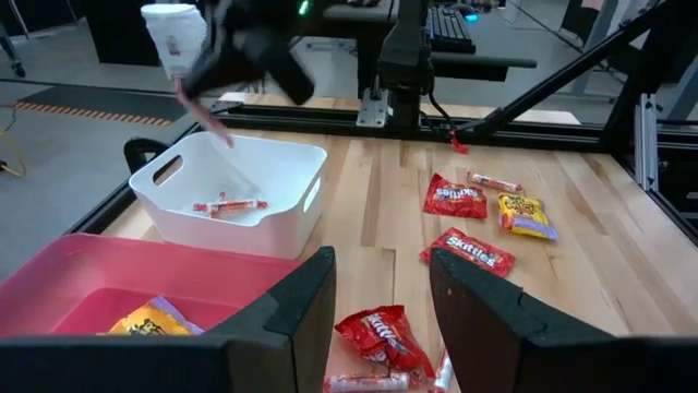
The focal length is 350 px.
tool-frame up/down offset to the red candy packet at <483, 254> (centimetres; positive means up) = -14.1
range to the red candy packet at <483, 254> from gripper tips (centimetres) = 32.7
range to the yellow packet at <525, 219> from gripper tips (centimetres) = 38.9
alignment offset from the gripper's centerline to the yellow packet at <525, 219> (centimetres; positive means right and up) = (20.5, -11.8)
